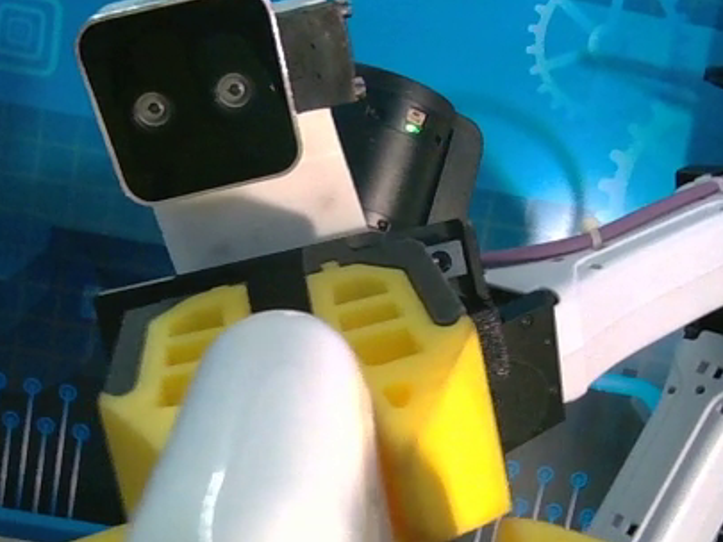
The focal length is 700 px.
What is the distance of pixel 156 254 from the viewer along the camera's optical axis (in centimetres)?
68.1

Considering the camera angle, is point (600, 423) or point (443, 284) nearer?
point (443, 284)

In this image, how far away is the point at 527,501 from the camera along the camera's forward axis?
0.718 meters

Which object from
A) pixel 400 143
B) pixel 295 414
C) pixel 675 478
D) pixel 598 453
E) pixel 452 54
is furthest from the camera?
pixel 598 453

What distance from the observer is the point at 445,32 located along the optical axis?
67.1cm

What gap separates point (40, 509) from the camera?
701 millimetres

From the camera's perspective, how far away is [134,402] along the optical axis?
4.25 inches

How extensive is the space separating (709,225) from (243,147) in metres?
0.273

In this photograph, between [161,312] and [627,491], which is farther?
[627,491]

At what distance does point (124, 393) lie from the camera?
111 mm

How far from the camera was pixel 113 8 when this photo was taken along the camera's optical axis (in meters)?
0.146

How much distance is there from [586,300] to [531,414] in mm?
61

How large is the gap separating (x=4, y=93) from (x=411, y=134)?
0.564m

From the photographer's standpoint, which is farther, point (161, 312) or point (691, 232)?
point (691, 232)

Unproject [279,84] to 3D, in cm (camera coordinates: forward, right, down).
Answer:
(15.4, -1.8, -4.1)

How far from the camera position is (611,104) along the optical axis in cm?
68.6

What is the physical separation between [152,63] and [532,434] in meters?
0.205

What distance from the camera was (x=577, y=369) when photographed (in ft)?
0.995

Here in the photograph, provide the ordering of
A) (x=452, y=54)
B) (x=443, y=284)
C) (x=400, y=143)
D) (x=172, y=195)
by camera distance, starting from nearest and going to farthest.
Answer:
(x=443, y=284) < (x=172, y=195) < (x=400, y=143) < (x=452, y=54)

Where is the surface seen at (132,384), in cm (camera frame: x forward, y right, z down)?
(11.4, -3.8, 1.9)

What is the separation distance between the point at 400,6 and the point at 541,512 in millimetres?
526

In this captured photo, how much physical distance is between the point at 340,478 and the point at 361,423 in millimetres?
12

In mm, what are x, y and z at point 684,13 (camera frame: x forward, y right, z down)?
(681, 307, -245)
